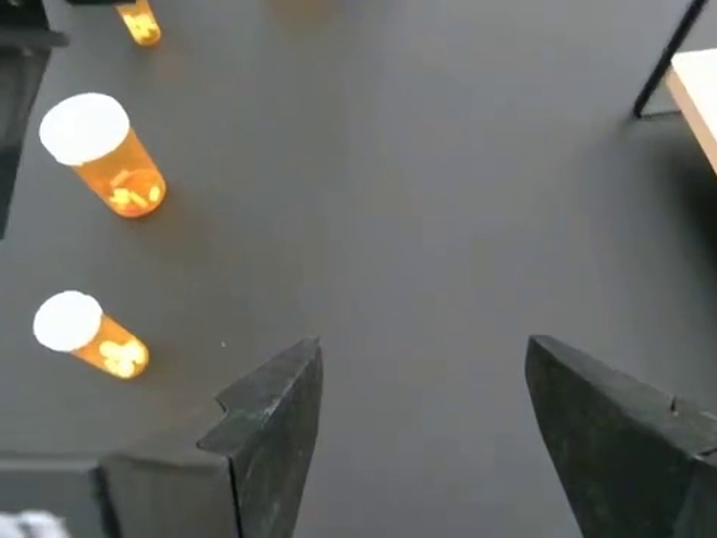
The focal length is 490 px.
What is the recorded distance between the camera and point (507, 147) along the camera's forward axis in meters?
0.329

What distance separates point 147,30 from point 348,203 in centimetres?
23.7

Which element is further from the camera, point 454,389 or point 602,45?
point 602,45

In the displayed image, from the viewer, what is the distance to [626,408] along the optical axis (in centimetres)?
6.9

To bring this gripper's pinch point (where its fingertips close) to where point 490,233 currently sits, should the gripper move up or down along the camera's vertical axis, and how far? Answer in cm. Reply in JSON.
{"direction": "up", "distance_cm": 4.1}

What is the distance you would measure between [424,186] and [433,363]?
0.120 m

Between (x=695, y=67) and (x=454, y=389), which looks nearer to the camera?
(x=454, y=389)

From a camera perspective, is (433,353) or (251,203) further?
(251,203)

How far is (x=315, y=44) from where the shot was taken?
1.286ft

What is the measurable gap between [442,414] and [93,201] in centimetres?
26.7

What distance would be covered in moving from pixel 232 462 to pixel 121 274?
0.280 meters

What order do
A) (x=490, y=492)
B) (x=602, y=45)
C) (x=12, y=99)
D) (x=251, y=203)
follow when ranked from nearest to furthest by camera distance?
(x=12, y=99)
(x=490, y=492)
(x=251, y=203)
(x=602, y=45)

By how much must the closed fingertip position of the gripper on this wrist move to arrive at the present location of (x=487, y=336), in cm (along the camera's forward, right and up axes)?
(15.9, 5.7, -1.9)

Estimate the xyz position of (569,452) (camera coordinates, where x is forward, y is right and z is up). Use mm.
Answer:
(85, 38, -33)

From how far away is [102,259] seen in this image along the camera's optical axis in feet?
1.019

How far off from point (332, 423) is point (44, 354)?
17.3 cm

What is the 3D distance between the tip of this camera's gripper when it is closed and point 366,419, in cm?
15.5

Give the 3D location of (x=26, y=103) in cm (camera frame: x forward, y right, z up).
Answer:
(17.5, -11.8, 5.9)

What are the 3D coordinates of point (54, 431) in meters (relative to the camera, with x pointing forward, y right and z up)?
(0.261, -0.162, -0.086)

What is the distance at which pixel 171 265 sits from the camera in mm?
305

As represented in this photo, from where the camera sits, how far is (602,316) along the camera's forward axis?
0.878 feet

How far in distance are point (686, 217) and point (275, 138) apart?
0.906ft

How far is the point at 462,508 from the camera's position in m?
0.228

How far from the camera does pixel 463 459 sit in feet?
0.783

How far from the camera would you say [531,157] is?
1.060ft

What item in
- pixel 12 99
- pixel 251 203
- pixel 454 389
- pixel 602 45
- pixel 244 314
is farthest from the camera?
pixel 602 45

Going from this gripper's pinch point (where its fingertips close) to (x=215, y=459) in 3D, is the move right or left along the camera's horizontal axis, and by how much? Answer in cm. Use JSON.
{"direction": "left", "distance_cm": 3.1}
